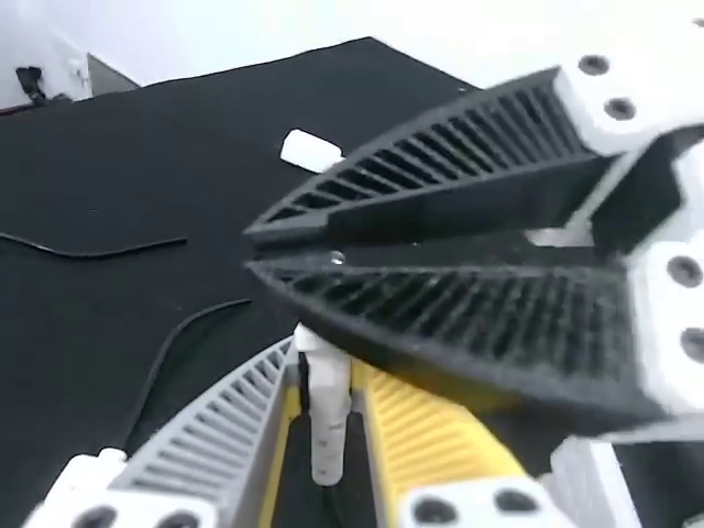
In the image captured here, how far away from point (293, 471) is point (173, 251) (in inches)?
7.02

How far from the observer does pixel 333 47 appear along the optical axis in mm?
683

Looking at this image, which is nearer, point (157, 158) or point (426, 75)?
point (157, 158)

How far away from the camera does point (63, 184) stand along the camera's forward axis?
1.271 feet

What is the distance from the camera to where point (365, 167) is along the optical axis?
0.10 m

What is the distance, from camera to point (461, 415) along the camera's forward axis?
9.4 centimetres

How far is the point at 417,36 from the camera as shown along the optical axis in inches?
29.30

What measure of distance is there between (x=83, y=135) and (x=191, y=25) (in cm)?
66.9

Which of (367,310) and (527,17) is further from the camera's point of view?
(527,17)

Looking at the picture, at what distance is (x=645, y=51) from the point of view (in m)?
0.09

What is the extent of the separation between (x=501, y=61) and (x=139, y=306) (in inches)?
23.56

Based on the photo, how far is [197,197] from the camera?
1.324ft

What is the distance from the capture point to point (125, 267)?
1.105 ft

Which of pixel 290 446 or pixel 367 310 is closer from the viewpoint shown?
pixel 367 310

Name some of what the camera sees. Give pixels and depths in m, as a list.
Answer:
- narrow white plastic plug (325, 432): 0.123 m

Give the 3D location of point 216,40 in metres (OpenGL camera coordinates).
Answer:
(-0.243, 0.429, -0.981)

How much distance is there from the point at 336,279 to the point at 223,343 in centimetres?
23.3

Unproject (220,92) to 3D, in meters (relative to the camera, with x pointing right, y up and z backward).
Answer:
(-0.129, 0.179, -0.538)
